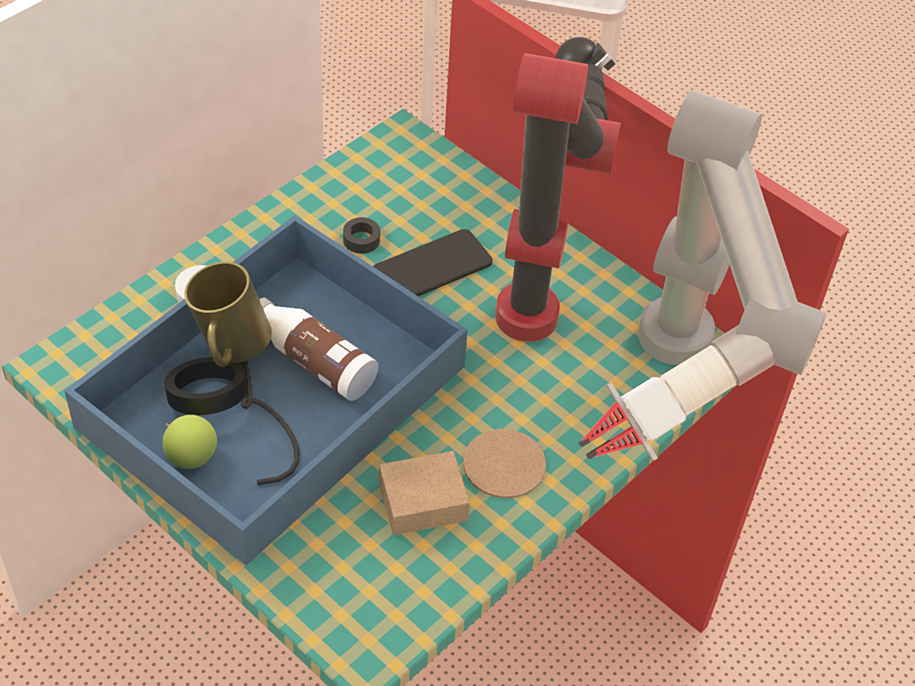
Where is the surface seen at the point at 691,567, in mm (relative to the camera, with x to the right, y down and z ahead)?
(406, 389, 2631)

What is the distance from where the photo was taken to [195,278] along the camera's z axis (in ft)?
6.190

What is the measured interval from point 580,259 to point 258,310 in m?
0.479

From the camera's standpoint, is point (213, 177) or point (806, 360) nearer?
point (806, 360)

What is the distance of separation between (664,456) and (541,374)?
596mm

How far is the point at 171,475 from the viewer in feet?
5.762

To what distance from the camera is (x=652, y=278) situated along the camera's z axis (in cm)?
226.4

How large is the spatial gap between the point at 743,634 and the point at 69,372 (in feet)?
4.516

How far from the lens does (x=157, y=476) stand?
5.870 ft

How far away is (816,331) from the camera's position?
1.637 metres

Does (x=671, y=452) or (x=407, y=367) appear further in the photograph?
(x=671, y=452)

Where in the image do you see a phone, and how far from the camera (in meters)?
(437, 262), 2.079 meters

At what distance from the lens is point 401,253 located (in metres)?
2.098

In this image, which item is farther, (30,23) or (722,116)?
(30,23)

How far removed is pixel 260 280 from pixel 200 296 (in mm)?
143

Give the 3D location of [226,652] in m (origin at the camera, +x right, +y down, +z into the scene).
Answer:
(-0.405, 0.543, 2.663)

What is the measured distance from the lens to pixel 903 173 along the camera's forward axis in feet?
11.588

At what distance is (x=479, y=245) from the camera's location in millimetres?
2104
